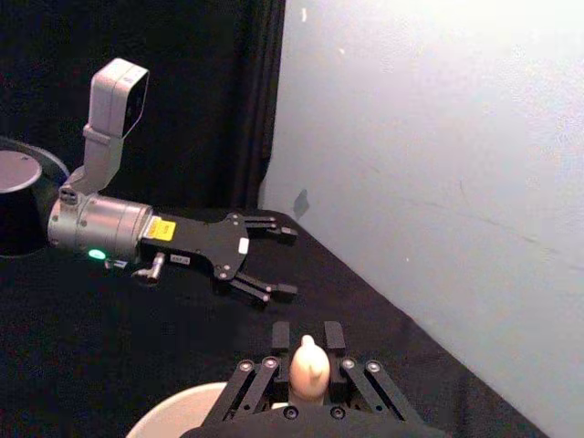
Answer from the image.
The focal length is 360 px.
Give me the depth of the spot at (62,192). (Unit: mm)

The camera is 296 millimetres from the spot at (62,192).

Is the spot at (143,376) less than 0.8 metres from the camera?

Yes

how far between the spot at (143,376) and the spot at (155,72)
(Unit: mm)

That's roughly 702 millimetres.

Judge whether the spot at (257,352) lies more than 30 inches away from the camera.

No

